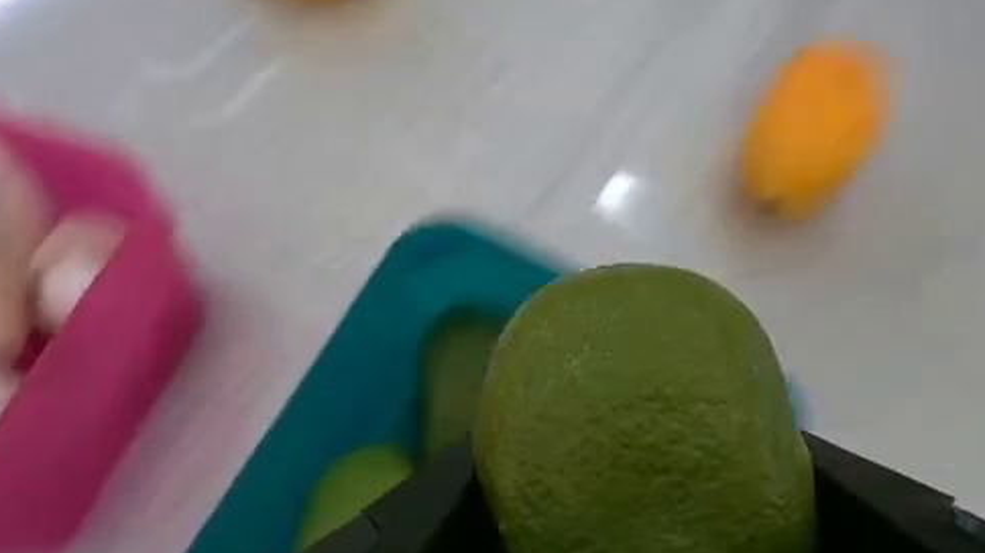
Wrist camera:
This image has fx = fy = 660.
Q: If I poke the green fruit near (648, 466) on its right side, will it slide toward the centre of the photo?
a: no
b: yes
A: b
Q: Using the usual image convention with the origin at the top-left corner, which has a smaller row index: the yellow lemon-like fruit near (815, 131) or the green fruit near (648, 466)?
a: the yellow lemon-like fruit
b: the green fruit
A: a
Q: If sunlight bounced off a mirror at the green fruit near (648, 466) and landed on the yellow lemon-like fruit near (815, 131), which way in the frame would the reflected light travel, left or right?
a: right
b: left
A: a
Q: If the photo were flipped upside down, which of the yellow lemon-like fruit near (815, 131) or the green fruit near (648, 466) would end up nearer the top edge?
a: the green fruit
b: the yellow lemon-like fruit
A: a
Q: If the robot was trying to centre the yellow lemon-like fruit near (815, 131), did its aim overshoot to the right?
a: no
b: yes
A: a
